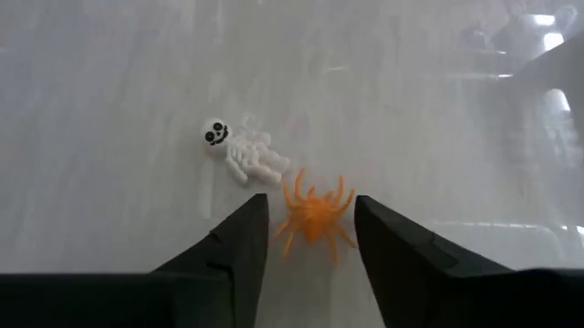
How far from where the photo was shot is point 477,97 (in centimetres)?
13.2

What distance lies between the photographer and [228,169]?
0.110 m

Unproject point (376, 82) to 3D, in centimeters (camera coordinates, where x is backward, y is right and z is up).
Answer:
(-12.8, 3.8, 3.5)

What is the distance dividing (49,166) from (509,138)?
18.2 centimetres

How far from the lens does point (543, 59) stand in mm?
142

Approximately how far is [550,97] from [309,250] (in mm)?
133

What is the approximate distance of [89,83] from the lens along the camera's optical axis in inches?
4.49

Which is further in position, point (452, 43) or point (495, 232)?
point (452, 43)

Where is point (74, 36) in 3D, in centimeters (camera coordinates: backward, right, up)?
(-11.9, -8.7, 5.1)

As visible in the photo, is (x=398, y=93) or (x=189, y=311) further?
(x=398, y=93)

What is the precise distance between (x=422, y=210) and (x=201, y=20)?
0.120m

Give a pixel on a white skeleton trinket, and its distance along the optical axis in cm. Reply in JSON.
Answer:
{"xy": [244, 152], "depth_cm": 11.2}

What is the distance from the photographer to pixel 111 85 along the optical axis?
0.377 feet

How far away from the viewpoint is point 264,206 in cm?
9.7

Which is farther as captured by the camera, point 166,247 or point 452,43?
point 452,43

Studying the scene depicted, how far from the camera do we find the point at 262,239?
91 millimetres

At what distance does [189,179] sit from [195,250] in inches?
1.83

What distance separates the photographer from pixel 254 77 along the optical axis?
0.122 meters

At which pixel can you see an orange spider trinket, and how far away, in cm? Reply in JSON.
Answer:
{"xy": [314, 220], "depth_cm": 10.9}
